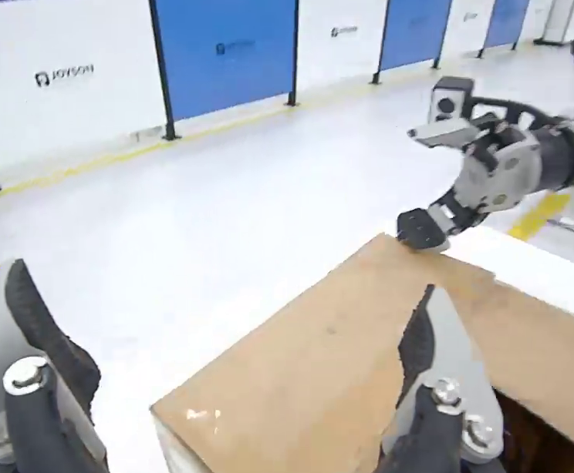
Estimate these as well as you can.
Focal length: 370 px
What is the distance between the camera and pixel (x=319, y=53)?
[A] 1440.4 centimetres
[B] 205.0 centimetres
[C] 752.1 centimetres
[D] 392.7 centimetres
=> D
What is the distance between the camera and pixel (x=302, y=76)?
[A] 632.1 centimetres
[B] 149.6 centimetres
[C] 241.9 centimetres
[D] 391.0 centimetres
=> D
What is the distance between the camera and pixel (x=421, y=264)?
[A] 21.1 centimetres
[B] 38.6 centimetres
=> B
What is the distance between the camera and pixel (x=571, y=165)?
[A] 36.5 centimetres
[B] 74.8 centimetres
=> A
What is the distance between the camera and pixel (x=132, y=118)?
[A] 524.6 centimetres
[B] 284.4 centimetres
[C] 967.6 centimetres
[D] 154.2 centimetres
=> B
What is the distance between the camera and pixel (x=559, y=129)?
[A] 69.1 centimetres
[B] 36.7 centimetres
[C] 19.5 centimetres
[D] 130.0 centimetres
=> B
